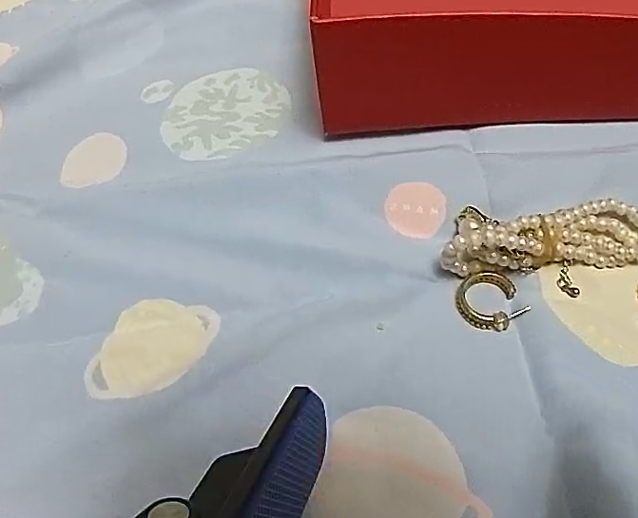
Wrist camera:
Say whether the spot at pixel x=442, y=257 is located less than 30 centimeters from the camera that shot this.
Answer:
Yes.
Which is farther out, the spot at pixel x=301, y=337 or the spot at pixel x=53, y=10?
Answer:
The spot at pixel x=53, y=10.
camera to the spot at pixel x=468, y=506 distance pls
(Unit: centimeters)
Answer:
13.5 centimeters.
Can you measure the spot at pixel x=53, y=10 to the spot at pixel x=468, y=506, in centimeters?
Answer:
30.6 centimeters.
Checking: how far is the spot at pixel x=429, y=223 from my camera right now, in centimeters?
Answer:
17.8 centimeters.
What is the Euclidean distance between the spot at pixel x=355, y=304 and the spot at pixel x=442, y=257, in centimeters?
Answer:
2.9 centimeters.
